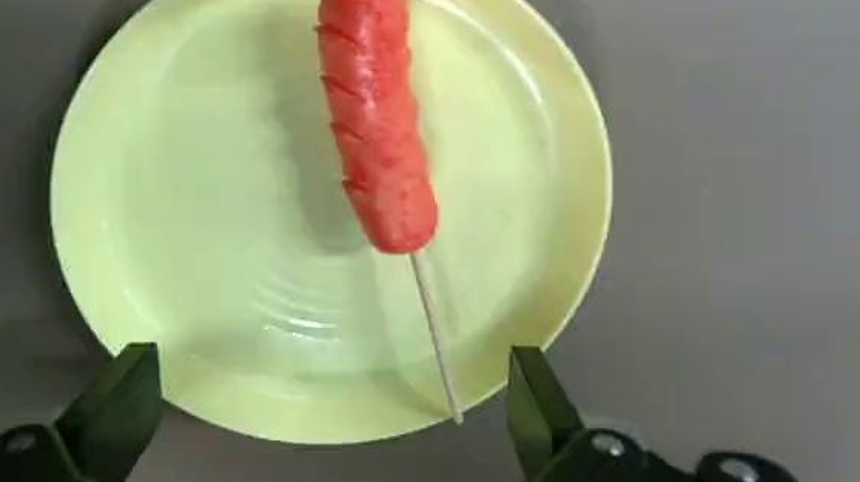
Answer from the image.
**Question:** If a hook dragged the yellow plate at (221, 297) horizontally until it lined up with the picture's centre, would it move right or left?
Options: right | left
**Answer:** right

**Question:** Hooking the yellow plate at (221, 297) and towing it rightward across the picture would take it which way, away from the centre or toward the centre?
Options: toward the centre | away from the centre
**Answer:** toward the centre

